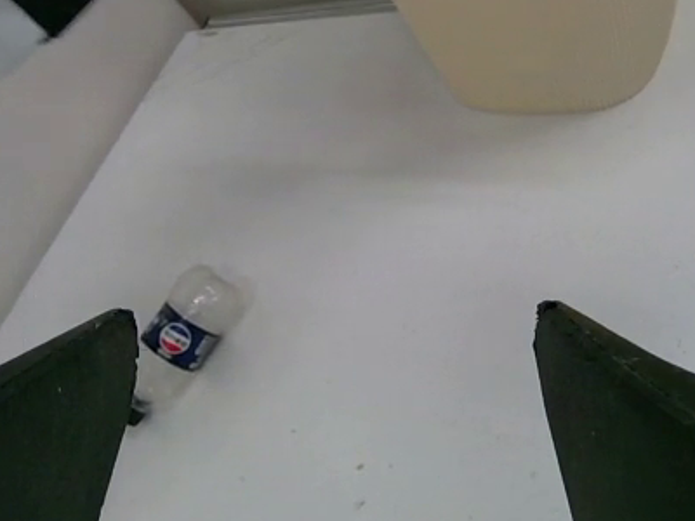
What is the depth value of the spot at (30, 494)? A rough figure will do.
10 cm
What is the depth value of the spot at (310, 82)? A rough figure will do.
79 cm
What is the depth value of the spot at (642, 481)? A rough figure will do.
9 cm
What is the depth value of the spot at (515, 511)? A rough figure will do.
45 cm
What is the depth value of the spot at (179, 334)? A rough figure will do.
61 cm
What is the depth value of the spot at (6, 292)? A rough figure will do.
84 cm
